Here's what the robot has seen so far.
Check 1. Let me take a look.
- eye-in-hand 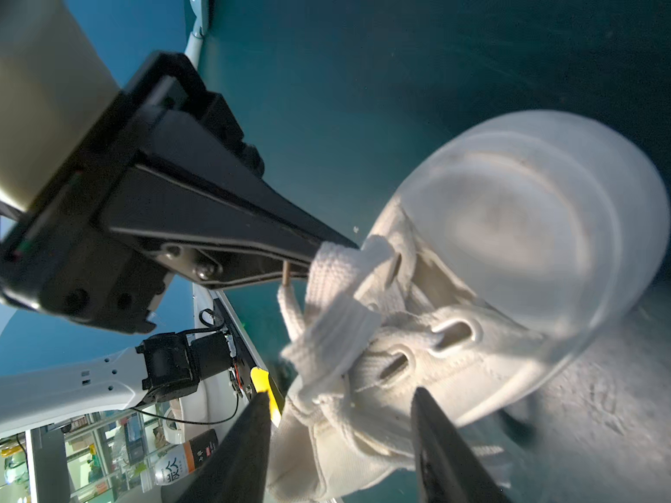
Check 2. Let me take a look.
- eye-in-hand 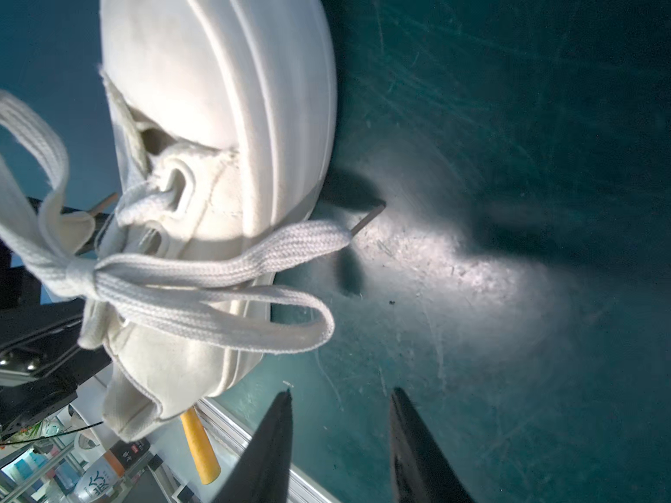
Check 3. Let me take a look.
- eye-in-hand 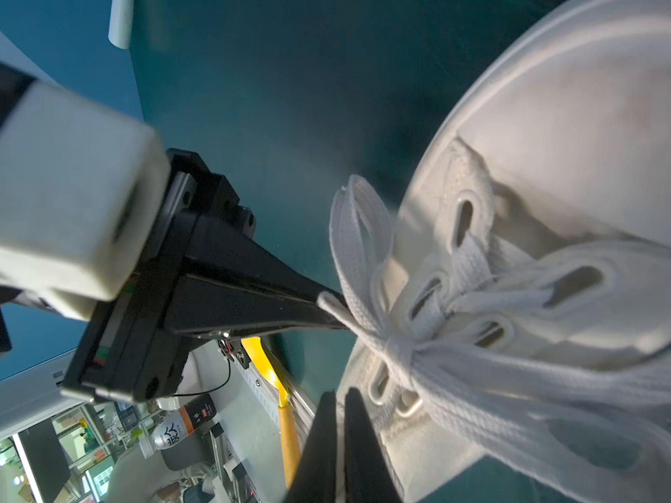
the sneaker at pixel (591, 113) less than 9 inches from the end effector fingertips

Yes.

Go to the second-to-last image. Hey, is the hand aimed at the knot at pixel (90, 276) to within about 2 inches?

No.

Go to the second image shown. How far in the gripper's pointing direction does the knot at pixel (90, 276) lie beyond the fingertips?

1.1 inches.

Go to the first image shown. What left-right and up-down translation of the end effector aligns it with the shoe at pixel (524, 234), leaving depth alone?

Right by 2.3 inches; up by 1.9 inches.

